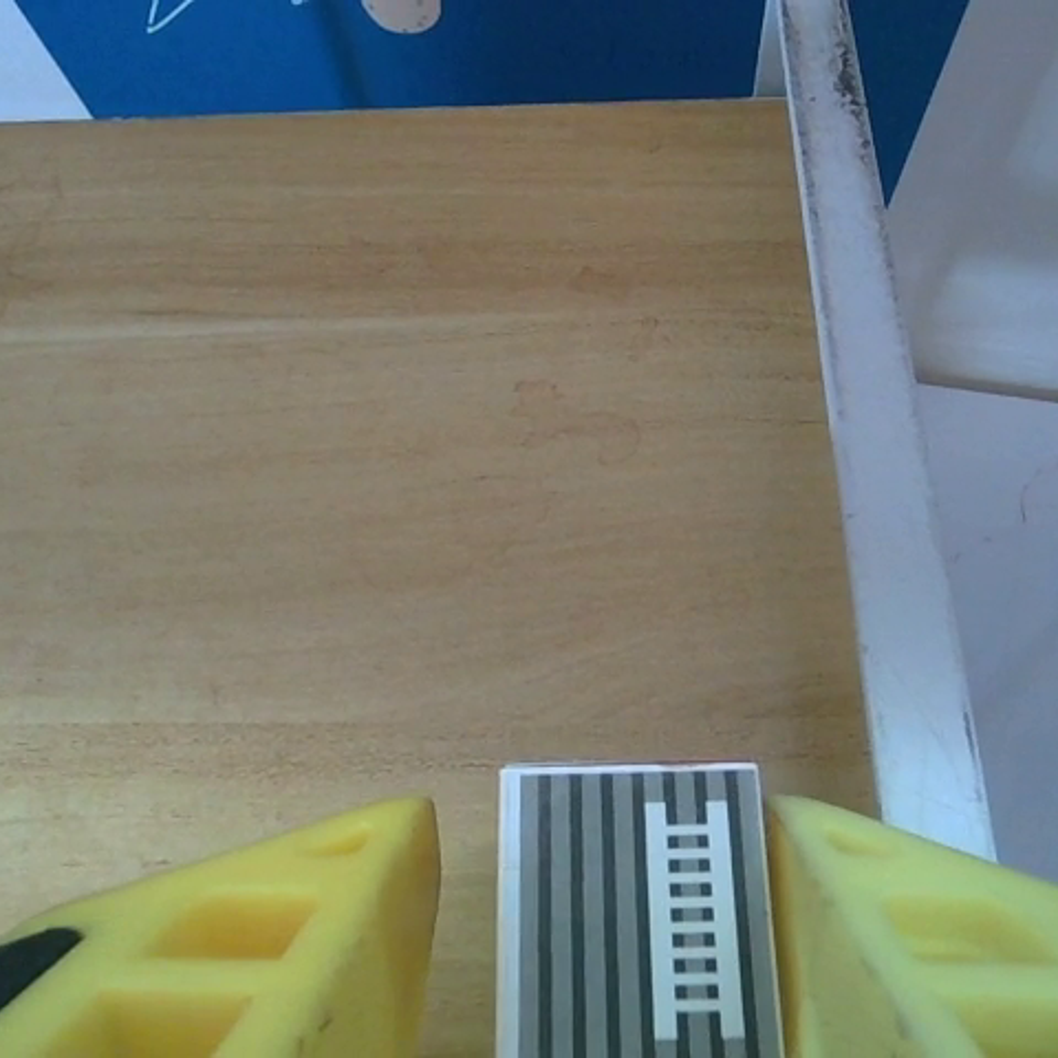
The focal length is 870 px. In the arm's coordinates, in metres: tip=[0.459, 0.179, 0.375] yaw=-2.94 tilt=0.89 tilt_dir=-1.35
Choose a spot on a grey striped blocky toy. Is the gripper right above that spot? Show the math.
Grey striped blocky toy: pixel (631, 907)
Where the gripper would land: (598, 838)
Offset right in the image ~ 0.003 m
Offset up in the image ~ -0.007 m
Image right, in the arm's axes = (cos(yaw), sin(yaw)) = (cos(-2.94), sin(-2.94)) = (-0.980, -0.200)
Image up, in the arm's axes = (-sin(yaw), cos(yaw)) = (0.200, -0.980)
Move = offset right * image right + offset up * image up = 0.003 * (-0.980, -0.200) + (-0.007) * (0.200, -0.980) = (-0.004, 0.006) m
Target = tip + move = (0.459, 0.179) + (-0.004, 0.006) = (0.455, 0.185) m
Distance to move = sqrt((-0.004)**2 + 0.006**2) = 0.007 m
Lined up (within 0.02 m)? 0.007 < 0.02, so yes
